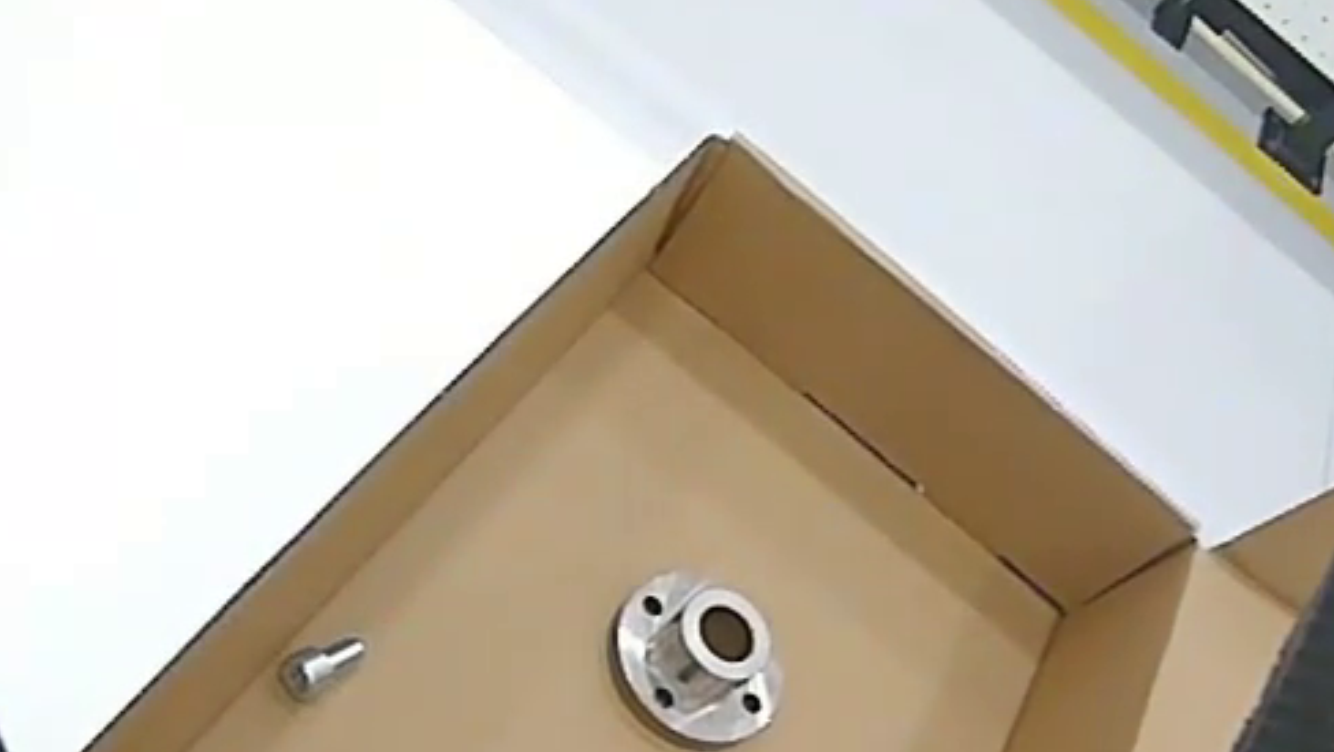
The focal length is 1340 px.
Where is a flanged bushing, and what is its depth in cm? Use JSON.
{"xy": [692, 643], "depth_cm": 37.2}
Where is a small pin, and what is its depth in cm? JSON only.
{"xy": [318, 665], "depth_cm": 33.5}
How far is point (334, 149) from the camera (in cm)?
41.9
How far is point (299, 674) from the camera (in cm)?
33.5
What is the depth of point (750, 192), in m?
0.420
